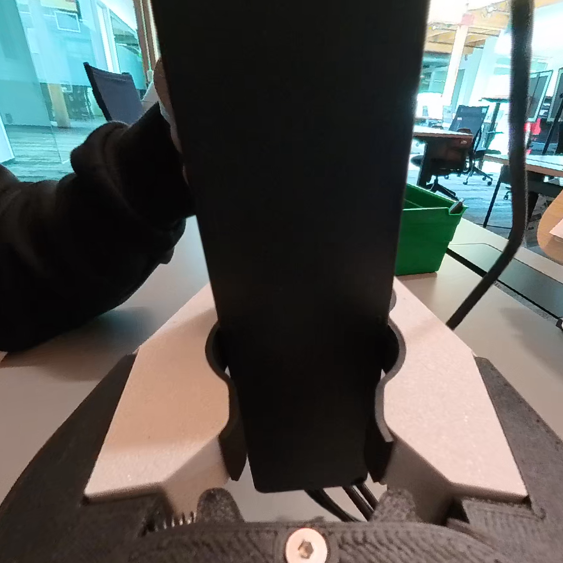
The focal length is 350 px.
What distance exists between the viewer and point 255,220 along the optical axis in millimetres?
79

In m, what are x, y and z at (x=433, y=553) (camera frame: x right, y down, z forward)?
(0.021, 0.039, 0.045)

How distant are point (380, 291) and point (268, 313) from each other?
0.096 feet

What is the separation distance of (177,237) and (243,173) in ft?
0.765

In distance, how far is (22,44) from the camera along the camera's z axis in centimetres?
459.6

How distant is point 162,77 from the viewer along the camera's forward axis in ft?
0.570

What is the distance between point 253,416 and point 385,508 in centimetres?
6.0

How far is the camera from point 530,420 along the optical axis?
6.8 cm

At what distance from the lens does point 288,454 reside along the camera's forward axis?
0.115 metres

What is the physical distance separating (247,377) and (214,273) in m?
0.034

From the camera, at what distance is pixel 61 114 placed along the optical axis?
5187 millimetres

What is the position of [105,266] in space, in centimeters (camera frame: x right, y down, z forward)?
(-13.3, -0.9, 27.9)

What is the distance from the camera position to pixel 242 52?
64 mm

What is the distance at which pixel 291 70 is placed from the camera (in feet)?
0.215

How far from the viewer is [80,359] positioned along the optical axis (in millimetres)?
322

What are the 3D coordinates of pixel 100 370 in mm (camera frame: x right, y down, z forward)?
(-155, 79, 309)
